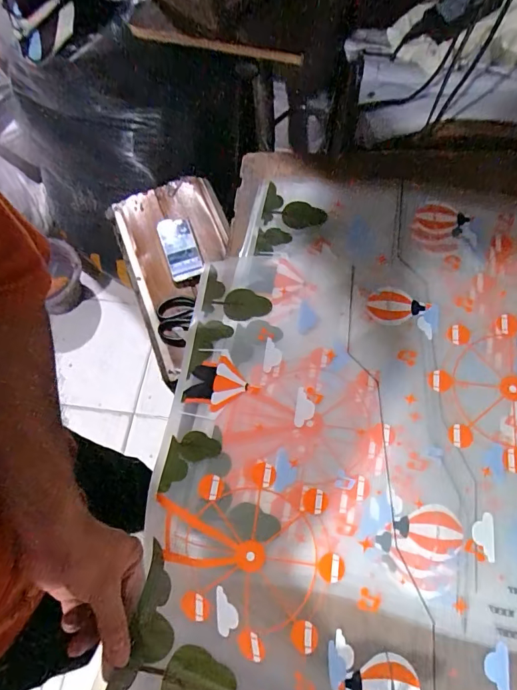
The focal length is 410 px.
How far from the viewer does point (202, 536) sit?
48.2 cm

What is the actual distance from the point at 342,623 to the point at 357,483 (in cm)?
15.8

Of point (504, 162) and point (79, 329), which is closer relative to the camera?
point (504, 162)

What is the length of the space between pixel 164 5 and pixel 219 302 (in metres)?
0.77

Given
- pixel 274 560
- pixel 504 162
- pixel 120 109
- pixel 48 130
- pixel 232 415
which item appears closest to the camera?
pixel 274 560

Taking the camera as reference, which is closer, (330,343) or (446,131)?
(330,343)

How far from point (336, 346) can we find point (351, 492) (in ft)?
0.66

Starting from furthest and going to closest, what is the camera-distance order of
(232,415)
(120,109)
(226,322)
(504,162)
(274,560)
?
(120,109), (504,162), (226,322), (232,415), (274,560)

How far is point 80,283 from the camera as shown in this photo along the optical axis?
5.134 feet

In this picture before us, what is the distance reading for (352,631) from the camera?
1.476ft

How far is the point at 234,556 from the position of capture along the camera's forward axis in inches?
18.85

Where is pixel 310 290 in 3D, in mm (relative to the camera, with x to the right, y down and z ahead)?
(83, -84, 637)

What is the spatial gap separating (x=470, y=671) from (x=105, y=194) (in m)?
1.42

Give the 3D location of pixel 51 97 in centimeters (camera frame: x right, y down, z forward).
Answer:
(-52.4, -63.1, 111.6)

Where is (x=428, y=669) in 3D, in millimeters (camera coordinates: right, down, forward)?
(191, 363, 431)

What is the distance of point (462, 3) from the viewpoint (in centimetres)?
62.5

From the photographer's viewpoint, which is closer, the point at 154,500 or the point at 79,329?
the point at 154,500

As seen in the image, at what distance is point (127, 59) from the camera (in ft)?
3.45

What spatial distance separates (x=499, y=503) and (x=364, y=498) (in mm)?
168

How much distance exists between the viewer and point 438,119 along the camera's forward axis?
734 mm

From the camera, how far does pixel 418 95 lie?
73.8cm

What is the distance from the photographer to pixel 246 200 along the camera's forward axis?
722 millimetres

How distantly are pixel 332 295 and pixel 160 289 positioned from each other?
41.4 cm
